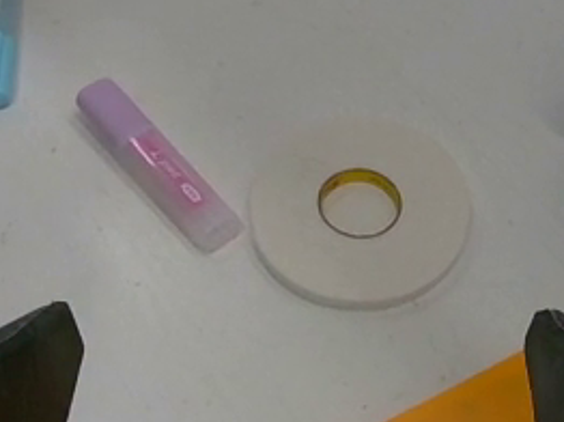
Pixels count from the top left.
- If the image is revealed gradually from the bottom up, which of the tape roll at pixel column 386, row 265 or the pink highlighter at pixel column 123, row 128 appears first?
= the tape roll
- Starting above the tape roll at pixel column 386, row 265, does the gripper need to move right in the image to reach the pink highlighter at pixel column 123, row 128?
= no
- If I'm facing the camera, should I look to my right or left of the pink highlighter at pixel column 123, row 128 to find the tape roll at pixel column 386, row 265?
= left
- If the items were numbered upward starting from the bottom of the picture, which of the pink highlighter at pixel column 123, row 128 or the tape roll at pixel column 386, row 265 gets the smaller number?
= the tape roll
